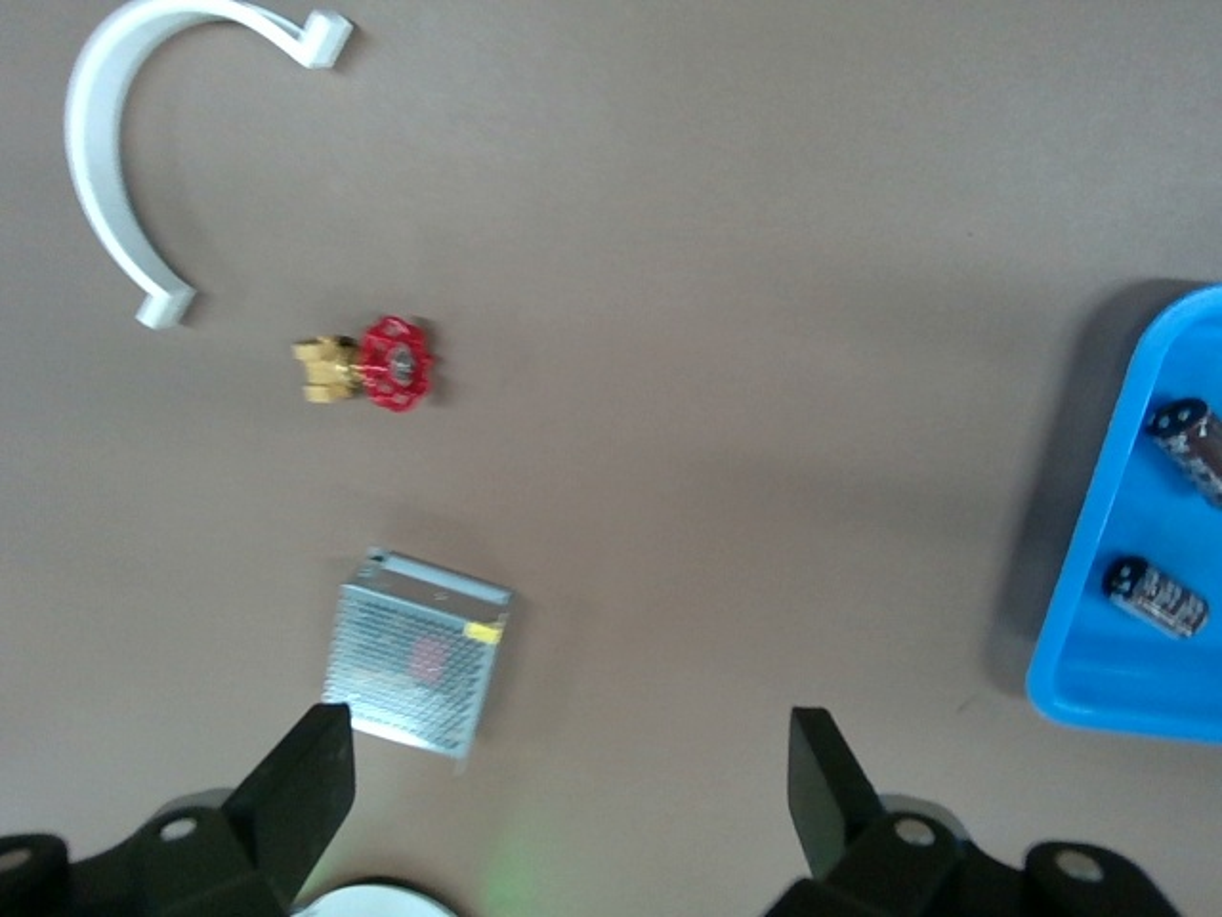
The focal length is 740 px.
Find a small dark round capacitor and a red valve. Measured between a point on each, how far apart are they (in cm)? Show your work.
Small dark round capacitor: at (1138, 587), depth ≈ 40.8 cm
Red valve: at (396, 358), depth ≈ 39.5 cm
Difference across the image ≈ 42.7 cm
Depth difference = 40.8 - 39.5 = 1.3 cm
Total distance = sqrt(difference across the image^2 + depth difference^2) = sqrt(42.7^2 + 1.3^2) = 42.7 cm
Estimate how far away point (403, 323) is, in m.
0.400
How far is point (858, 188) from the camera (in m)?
0.377
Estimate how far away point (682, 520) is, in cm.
45.4
